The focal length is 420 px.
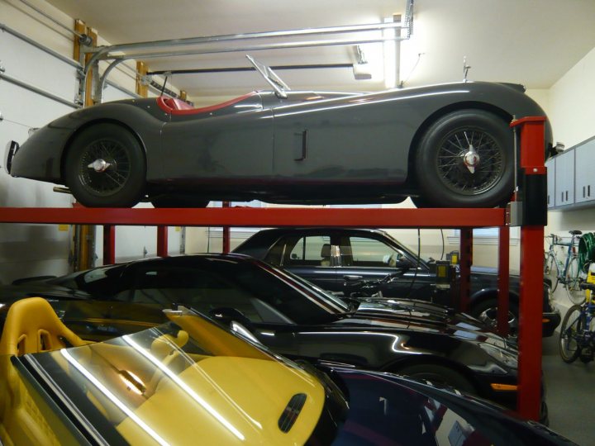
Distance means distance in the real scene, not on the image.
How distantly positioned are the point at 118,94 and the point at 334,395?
693 cm

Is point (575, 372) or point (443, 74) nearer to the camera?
point (575, 372)

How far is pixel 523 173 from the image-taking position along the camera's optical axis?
2287 millimetres

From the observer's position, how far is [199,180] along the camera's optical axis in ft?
9.86

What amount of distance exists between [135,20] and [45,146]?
386 cm

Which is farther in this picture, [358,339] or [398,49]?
[398,49]

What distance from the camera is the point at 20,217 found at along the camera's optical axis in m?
3.21

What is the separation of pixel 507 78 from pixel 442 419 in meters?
8.42

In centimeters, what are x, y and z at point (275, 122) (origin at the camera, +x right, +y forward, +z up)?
(-15, 288, 68)

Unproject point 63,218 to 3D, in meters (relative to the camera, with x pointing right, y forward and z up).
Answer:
(-1.68, 3.04, 0.03)

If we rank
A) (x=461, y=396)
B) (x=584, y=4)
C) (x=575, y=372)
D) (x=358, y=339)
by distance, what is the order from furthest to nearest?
(x=584, y=4), (x=575, y=372), (x=358, y=339), (x=461, y=396)

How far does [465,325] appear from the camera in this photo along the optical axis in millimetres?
3176

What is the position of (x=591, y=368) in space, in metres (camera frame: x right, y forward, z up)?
(3.27, 4.72, -1.62)

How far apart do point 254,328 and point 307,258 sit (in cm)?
251

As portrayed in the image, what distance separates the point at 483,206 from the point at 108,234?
4362 mm

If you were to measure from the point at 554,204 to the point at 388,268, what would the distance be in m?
3.97

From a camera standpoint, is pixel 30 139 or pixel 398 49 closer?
pixel 30 139

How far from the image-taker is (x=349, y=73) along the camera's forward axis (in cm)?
815

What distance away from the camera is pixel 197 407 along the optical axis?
125 centimetres

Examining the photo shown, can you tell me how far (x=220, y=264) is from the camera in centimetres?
311

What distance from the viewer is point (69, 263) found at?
596 centimetres

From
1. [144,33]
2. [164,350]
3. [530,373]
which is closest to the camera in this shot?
[164,350]

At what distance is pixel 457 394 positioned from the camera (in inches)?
73.1
